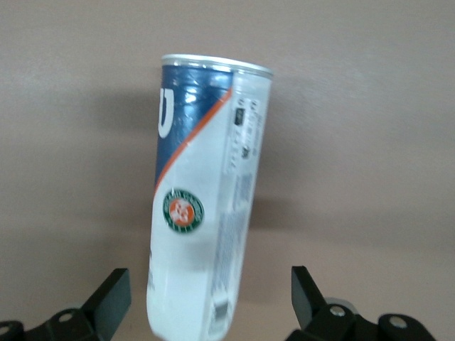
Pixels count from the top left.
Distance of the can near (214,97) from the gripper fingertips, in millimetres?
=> 101
